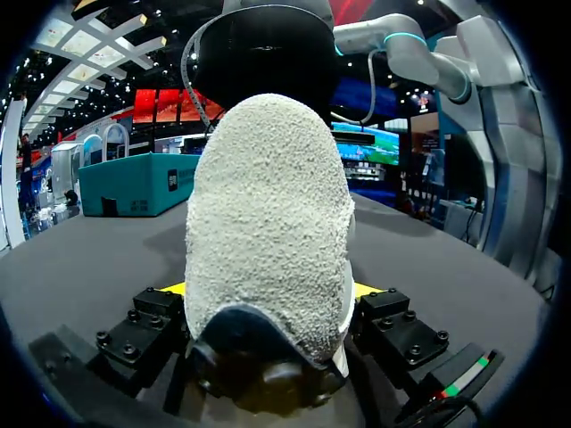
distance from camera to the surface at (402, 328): 0.05 m
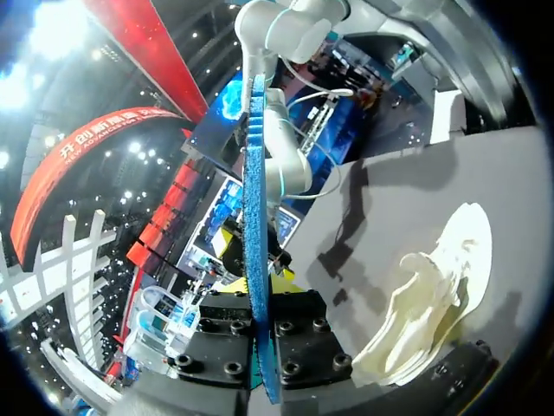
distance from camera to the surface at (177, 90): 3.33 m
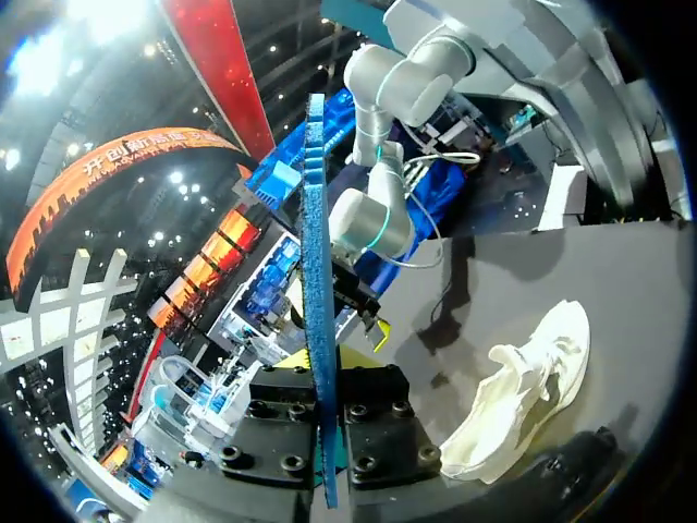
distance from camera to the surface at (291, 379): 0.08 m
